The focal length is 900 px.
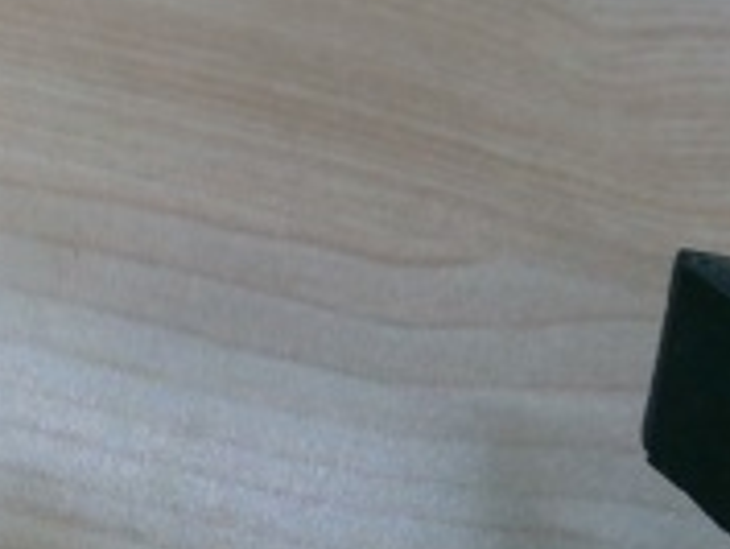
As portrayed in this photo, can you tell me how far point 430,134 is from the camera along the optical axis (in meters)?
0.149

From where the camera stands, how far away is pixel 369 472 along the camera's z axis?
0.415 ft

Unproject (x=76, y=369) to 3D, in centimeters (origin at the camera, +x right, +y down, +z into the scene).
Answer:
(-4.2, 1.4, 12.7)

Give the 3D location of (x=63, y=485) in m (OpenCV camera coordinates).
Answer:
(-0.042, 0.029, 0.120)

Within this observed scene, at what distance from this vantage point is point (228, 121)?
0.146m

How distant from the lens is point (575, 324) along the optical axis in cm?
13.9

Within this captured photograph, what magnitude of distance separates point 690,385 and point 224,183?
74 mm

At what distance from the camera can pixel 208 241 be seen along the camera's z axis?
0.137 m

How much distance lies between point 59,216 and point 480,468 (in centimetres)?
7.3

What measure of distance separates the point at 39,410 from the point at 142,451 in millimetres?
16

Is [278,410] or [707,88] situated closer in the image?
[278,410]

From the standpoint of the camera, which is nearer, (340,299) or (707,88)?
(340,299)

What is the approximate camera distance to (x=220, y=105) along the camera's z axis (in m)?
0.147

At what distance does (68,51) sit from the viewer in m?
0.148

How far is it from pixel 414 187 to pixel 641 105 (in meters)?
0.040

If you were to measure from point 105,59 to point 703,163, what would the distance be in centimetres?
9.8

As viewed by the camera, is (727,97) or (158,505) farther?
(727,97)

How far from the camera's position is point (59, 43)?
149 mm

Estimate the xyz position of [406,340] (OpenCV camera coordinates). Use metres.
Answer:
(0.005, 0.009, 0.135)

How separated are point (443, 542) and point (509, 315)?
0.034 metres

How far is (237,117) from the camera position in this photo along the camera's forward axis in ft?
0.480
